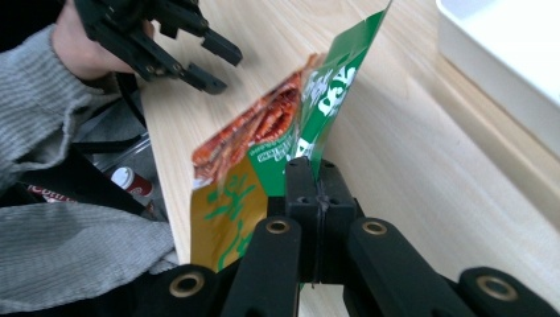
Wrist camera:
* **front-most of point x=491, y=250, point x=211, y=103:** point x=491, y=250
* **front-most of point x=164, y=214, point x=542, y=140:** point x=542, y=140
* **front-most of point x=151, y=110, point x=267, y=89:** point x=267, y=89
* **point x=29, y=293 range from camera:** 28 cm
